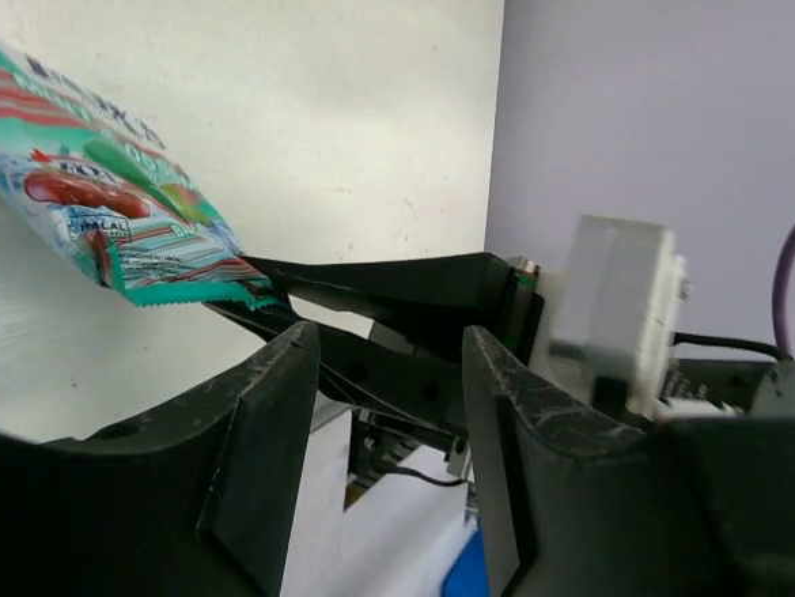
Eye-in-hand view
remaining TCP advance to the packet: 62 mm
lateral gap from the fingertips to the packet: 107 mm left
